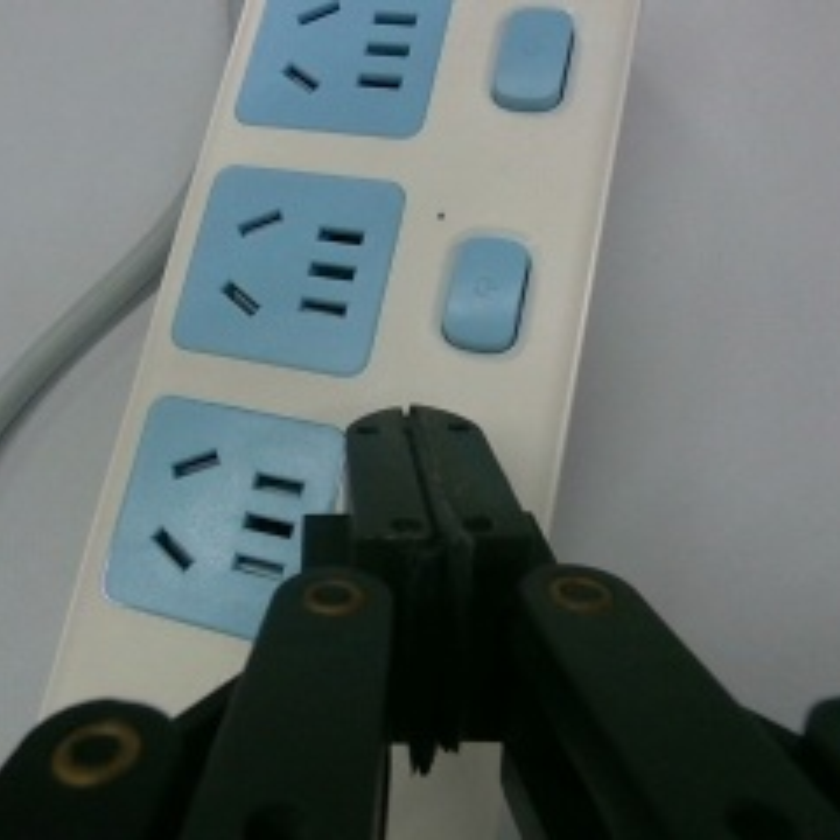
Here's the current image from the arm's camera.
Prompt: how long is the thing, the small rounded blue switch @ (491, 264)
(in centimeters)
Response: I'd say 1.8 centimeters.

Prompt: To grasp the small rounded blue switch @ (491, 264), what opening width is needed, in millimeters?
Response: My estimate is 11 millimeters.

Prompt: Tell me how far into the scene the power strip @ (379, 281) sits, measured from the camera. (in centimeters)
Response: 12.1 centimeters or so.

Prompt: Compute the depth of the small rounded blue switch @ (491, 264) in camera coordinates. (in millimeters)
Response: The depth is 117 millimeters.

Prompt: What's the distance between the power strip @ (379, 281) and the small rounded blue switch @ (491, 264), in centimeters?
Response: Straight line: 1.8 centimeters.

